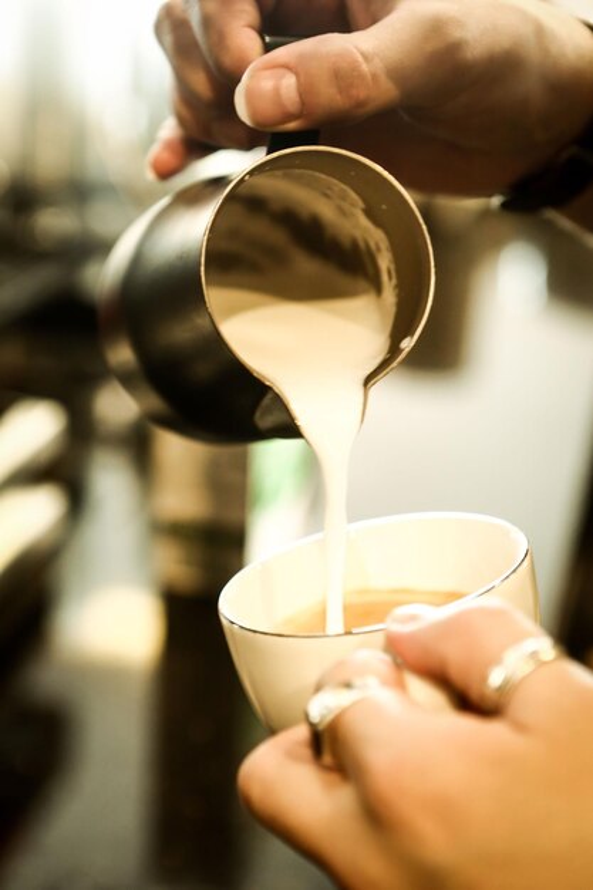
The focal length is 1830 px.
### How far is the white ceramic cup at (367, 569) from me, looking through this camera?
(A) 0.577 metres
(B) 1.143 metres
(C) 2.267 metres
A

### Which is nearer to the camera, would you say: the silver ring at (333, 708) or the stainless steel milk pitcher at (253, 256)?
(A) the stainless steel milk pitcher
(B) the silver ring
B

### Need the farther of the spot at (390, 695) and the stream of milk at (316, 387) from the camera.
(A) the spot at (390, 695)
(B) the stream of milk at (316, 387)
B

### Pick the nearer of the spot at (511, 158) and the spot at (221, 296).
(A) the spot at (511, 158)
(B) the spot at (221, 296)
B

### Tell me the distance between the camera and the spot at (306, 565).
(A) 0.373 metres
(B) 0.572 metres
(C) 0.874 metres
B

